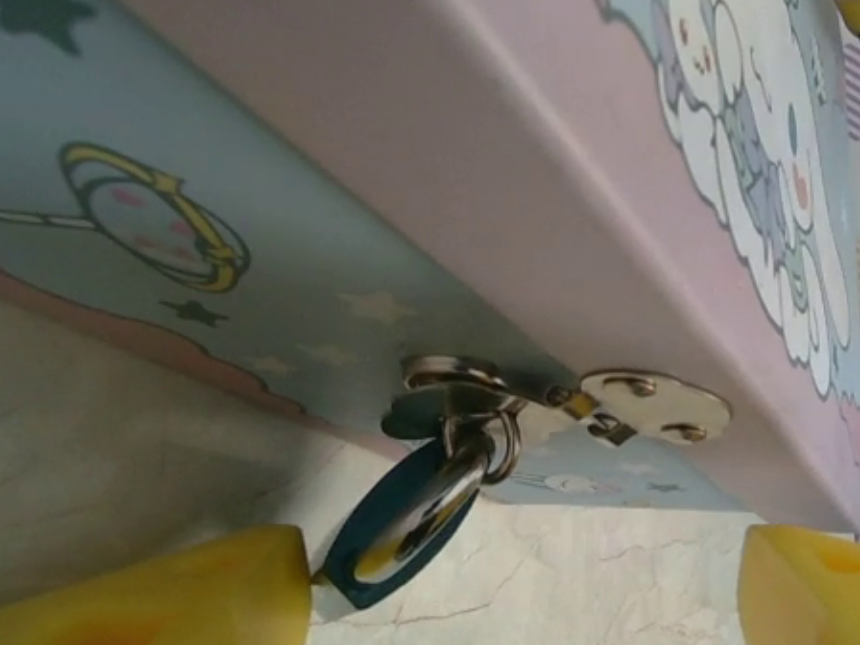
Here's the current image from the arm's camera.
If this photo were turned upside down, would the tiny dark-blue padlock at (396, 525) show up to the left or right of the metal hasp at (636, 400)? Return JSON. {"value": "right"}
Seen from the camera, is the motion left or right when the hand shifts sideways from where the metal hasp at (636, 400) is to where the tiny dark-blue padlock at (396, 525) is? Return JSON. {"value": "left"}
